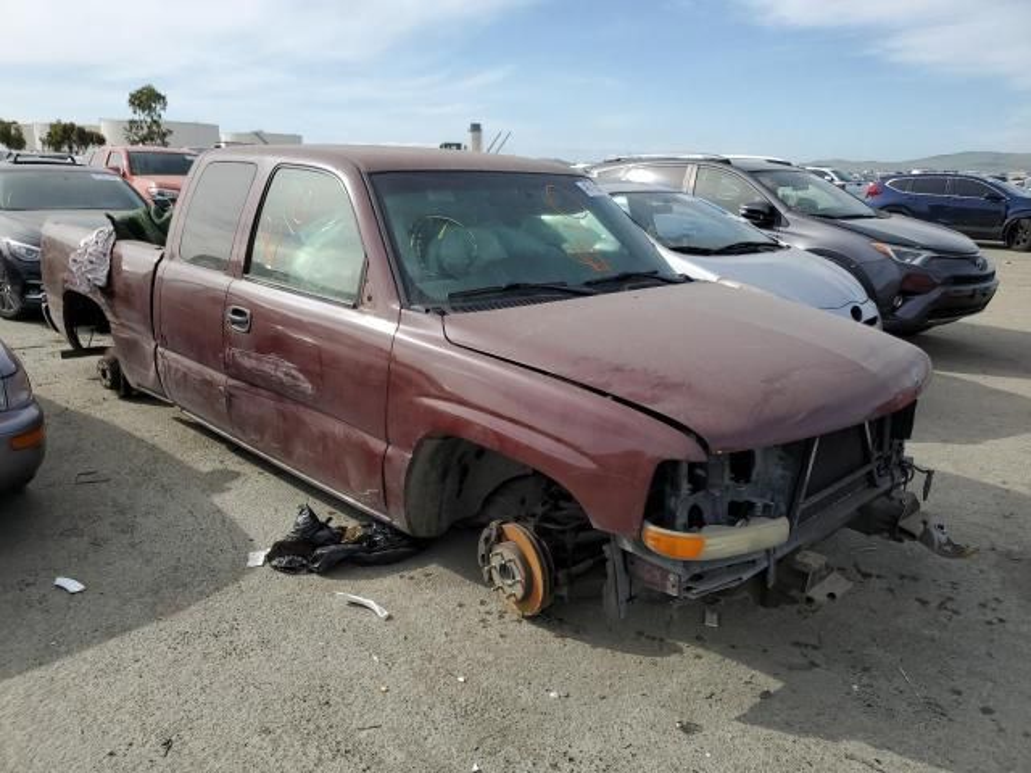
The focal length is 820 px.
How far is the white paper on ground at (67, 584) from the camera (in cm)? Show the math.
Edges: (55, 577), (83, 591)
Real span: about 13.1 cm
Apparent span = sqrt((83 - 55)^2 + (591 - 577)^2) = 31 px
Depth = focal length * real span / apparent span = 820 * 13.1 / 31 = 346.5 cm
